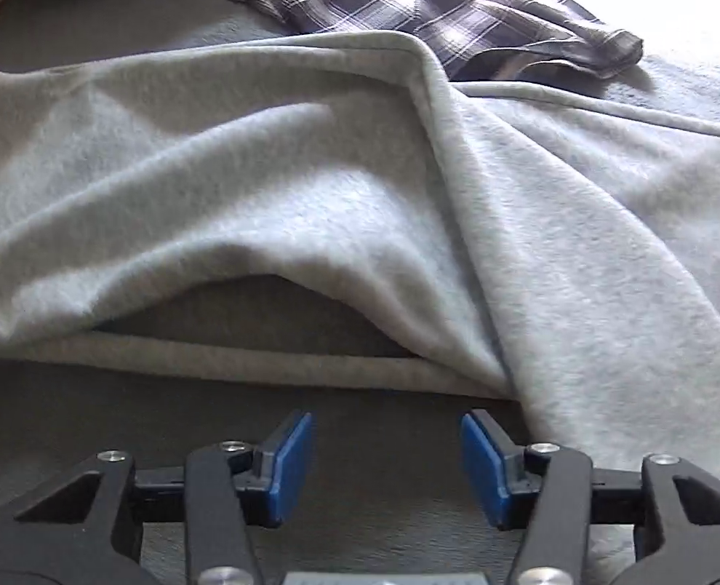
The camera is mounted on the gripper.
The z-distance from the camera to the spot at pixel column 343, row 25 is 32.8 centimeters.
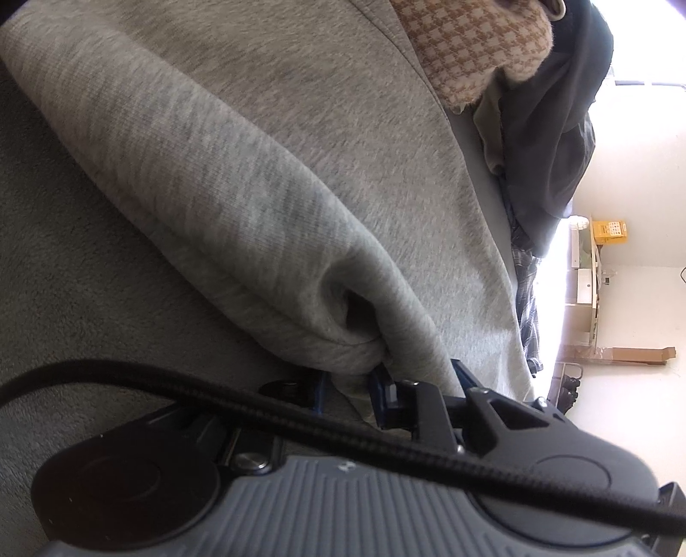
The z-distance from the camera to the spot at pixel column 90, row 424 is 6.9 centimeters.
